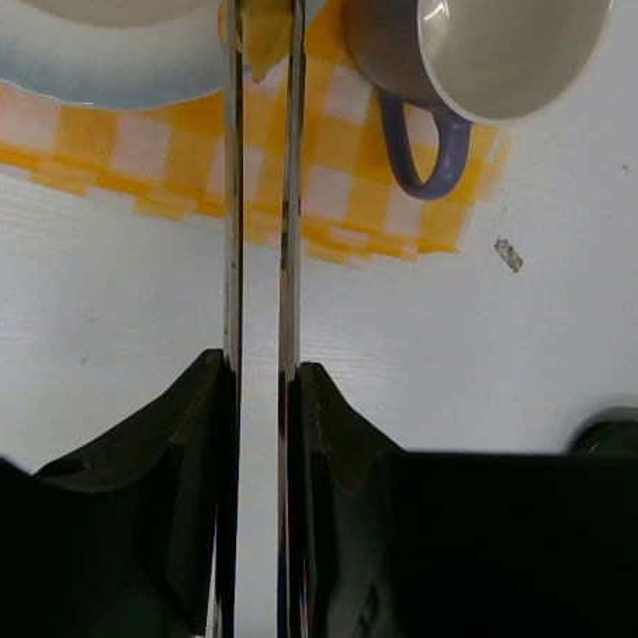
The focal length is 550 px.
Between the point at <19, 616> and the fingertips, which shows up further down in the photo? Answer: In the photo, the point at <19, 616> appears further down.
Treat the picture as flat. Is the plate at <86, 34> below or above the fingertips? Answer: The plate at <86, 34> appears above the fingertips in the picture.
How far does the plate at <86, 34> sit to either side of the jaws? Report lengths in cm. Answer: Maybe 7.5 cm to the left.
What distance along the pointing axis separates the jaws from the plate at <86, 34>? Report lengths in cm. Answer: 14.0 cm or so.
